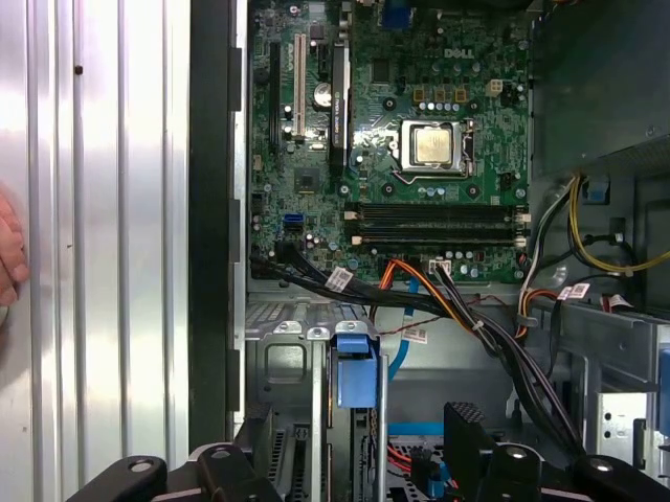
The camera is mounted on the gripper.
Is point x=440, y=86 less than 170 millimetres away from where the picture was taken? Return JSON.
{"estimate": false}
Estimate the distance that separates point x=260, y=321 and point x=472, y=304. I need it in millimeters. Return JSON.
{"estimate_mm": 213}
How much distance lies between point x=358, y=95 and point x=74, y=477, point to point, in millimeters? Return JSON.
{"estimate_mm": 431}
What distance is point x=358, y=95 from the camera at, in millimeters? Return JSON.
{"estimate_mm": 363}
